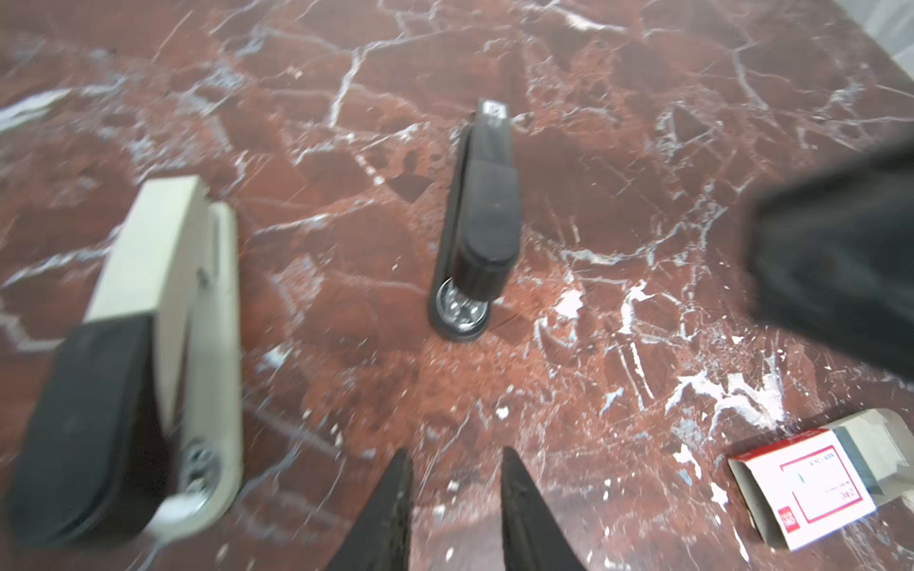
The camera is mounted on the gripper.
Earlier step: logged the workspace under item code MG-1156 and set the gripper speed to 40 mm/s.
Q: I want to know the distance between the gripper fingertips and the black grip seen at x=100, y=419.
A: 10.6 cm.
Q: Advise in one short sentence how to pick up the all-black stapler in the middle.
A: Grasp it across its narrow sides and lift gently, without pressing down on the top arm.
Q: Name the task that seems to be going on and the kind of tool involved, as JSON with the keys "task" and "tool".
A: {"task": "picking up or arranging staplers on a marble surface", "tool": "two-fingered gripper"}
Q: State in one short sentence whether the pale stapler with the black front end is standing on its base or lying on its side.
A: It is standing upright on its base.
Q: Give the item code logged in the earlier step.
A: Item code MG-1156
